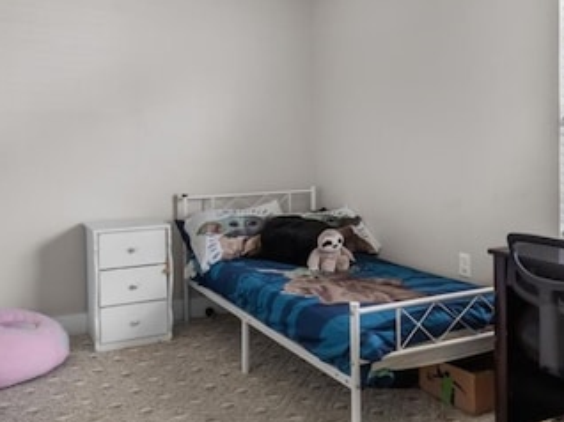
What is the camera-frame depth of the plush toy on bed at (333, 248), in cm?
339.6
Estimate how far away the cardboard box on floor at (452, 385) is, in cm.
267.8
